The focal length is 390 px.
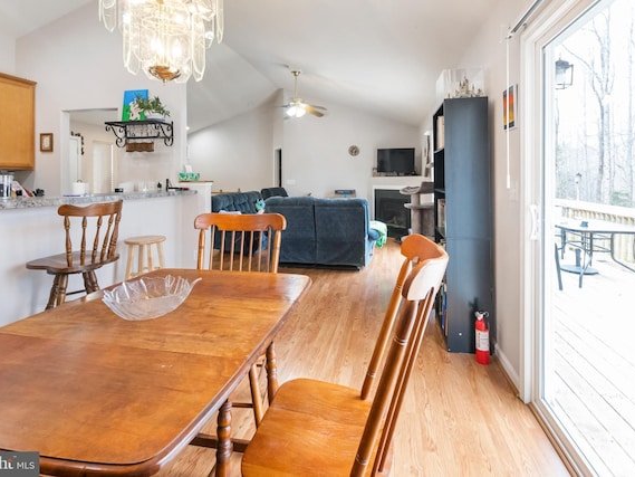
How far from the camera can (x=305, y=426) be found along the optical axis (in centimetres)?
110

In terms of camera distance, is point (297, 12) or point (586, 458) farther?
point (297, 12)

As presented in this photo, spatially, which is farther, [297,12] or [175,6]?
[297,12]

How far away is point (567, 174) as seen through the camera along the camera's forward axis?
1.82 meters

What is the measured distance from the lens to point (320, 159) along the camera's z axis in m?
9.10

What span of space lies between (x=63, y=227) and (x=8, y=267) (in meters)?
0.46

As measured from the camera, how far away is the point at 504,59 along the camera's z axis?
7.52 ft

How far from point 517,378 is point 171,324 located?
6.18 feet

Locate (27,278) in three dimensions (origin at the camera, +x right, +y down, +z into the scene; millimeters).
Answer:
(-1945, 269, 2647)

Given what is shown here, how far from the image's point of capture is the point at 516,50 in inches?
83.0

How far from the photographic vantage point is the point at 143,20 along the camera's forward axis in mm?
2575

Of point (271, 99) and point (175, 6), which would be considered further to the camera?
point (271, 99)

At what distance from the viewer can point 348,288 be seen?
14.2 ft

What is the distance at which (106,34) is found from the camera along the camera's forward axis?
4471mm

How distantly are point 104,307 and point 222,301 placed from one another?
360 millimetres

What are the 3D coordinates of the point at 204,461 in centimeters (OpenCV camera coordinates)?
(-45, 89, 158)

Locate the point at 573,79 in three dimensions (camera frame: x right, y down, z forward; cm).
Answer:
(115, -71, 177)

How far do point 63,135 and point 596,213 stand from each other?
5346mm

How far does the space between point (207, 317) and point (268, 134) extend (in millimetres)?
9199

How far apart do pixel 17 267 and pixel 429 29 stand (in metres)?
3.48

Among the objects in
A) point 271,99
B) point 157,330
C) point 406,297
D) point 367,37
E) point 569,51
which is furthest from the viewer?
point 271,99

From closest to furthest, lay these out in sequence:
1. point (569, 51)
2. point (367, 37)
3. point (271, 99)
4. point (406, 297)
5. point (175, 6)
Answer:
point (406, 297) < point (569, 51) < point (175, 6) < point (367, 37) < point (271, 99)

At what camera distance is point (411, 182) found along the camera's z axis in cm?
805
